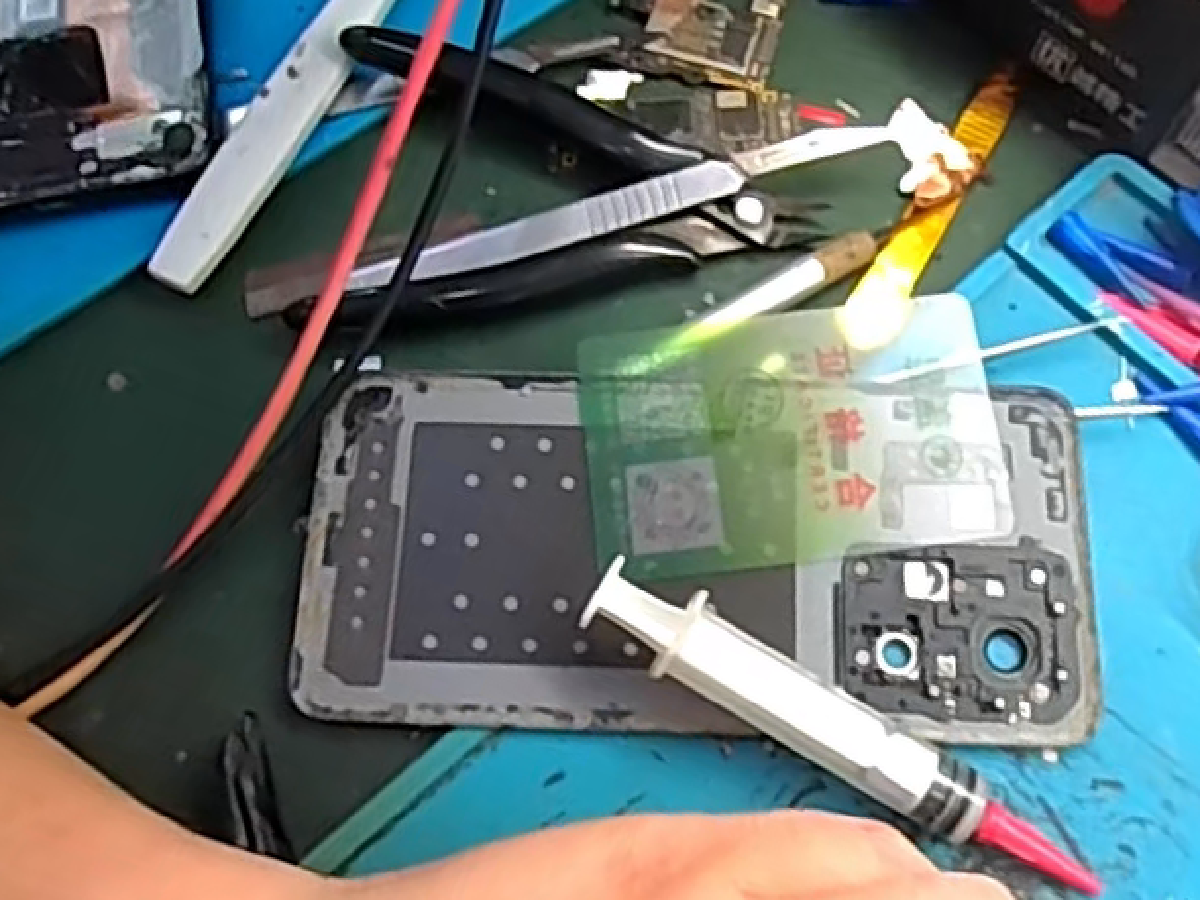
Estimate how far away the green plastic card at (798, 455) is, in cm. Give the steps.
Edge pixels: (587, 466), (995, 414)
Real size ≈ 8.7 cm
Size in the image = √((995 - 587)² + (466 - 414)²) = 411 px
Focal length ≈ 1120 px
Distance = focal length · real size / size in the image = 1120 · 8.7 / 411 = 23.7 cm
